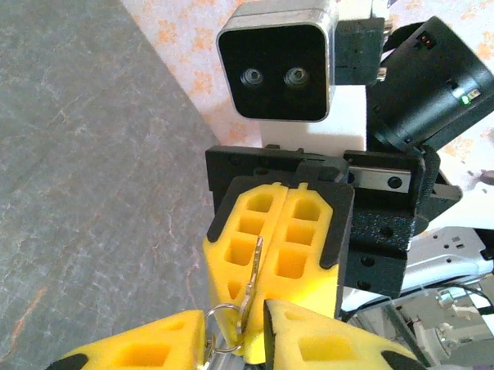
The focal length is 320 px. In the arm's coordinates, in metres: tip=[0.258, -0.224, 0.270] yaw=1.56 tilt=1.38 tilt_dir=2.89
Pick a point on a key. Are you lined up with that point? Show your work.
Key: pixel (253, 269)
Spot straight below the gripper: below the picture
Offset right in the picture ≈ 0.007 m
Offset up in the picture ≈ 0.018 m
Picture right, in the arm's axes = (cos(yaw), sin(yaw)) = (cos(1.56), sin(1.56)) = (0.011, 1.000)
Picture up, in the arm's axes = (-sin(yaw), cos(yaw)) = (-1.000, 0.011)
Move = offset right × picture right + offset up × picture up = 0.007 × (0.011, 1.000) + 0.018 × (-1.000, 0.011) = (-0.018, 0.007) m
Target = tip + move = (0.258, -0.224) + (-0.018, 0.007) = (0.240, -0.217) m
Length of the move = √((-0.018)² + 0.007²) = 0.019 m
Lined up (within 0.02 m)? 0.019 < 0.02, so yes
